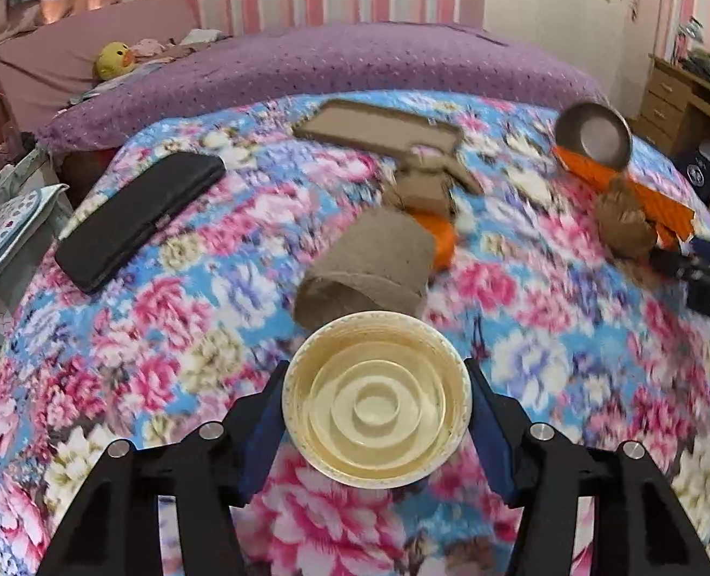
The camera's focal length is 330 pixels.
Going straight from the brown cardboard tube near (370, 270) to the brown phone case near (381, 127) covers 20 centimetres.
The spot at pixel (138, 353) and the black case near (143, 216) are 11 centimetres apart.
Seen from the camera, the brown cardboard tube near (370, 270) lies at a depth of 13 centimetres.
